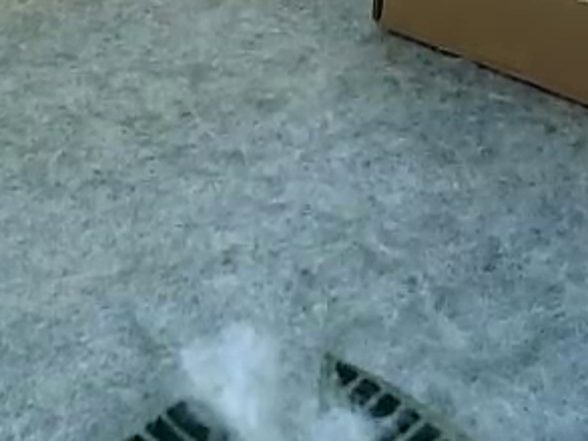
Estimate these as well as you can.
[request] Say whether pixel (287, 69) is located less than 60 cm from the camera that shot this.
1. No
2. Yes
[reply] 2
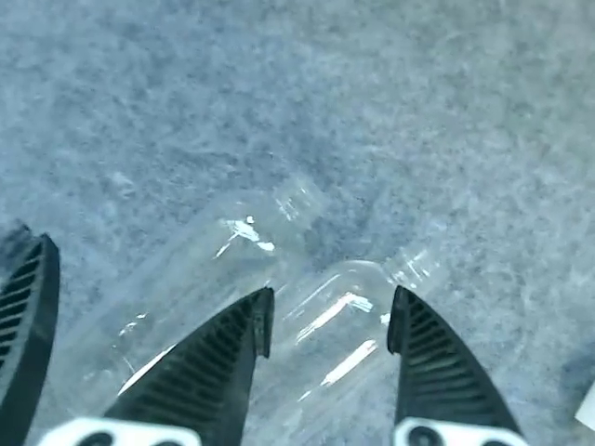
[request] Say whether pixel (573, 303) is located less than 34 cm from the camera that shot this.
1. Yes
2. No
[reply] 1
